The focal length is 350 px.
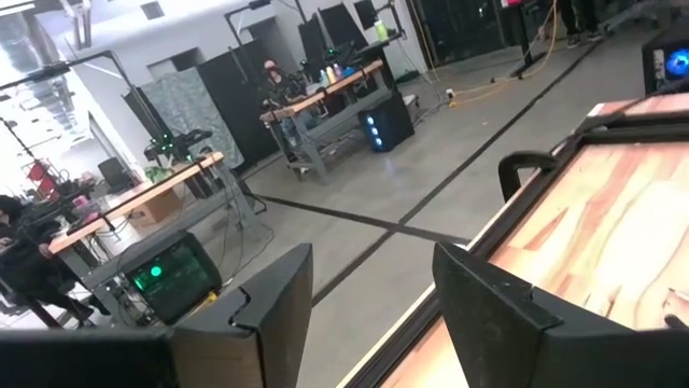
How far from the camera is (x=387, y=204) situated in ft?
8.92

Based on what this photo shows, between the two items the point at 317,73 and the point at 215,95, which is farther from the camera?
the point at 215,95

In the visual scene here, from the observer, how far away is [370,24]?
416.9 cm

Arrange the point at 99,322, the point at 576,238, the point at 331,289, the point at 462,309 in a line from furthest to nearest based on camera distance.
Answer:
the point at 99,322, the point at 331,289, the point at 576,238, the point at 462,309

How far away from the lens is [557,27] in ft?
13.71

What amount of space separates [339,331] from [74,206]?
202.9 centimetres

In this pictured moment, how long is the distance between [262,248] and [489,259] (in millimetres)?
2649

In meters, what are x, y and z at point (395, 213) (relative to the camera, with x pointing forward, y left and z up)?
(2.523, -0.354, -0.120)

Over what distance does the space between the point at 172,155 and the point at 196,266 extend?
37.09 inches

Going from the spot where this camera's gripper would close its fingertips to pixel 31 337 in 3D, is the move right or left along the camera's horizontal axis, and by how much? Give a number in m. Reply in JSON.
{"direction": "left", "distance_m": 0.041}

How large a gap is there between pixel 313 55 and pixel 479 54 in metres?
2.56

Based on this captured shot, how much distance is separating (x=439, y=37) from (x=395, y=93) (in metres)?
2.10

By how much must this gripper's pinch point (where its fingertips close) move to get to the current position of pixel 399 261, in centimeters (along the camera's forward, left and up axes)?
(190.2, -29.7, -35.0)

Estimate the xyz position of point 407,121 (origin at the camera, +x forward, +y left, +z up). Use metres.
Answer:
(3.920, -0.684, 0.854)

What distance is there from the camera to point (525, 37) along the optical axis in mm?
4102

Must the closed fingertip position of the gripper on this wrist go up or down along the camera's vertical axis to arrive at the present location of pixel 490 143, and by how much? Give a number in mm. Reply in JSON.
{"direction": "up", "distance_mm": 463}

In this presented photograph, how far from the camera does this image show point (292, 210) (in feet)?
11.24

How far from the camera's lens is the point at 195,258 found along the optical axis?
253.6 cm

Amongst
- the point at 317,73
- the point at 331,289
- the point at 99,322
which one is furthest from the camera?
the point at 317,73

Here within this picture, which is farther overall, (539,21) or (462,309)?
(539,21)

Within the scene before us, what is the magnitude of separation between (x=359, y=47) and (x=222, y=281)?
3073 mm

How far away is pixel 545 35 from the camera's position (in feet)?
14.11

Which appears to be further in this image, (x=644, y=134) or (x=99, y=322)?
(x=99, y=322)

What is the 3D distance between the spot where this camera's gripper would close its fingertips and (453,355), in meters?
0.32

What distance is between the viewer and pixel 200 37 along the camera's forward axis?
4877 millimetres

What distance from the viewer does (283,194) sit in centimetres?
396.7

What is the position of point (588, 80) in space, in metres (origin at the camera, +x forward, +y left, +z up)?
(3.199, -2.243, 1.085)
